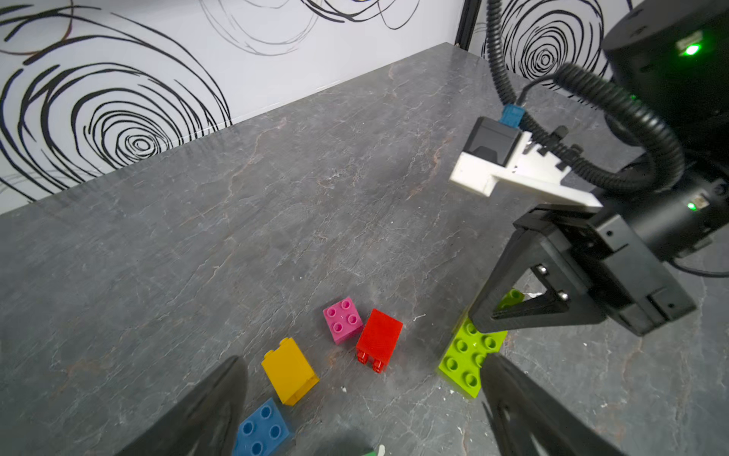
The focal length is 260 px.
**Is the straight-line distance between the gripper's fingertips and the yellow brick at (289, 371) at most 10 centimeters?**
no

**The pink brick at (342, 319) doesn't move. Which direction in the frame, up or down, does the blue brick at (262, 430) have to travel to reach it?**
up

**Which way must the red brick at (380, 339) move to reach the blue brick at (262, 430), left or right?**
left

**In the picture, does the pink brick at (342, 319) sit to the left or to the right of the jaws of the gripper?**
left

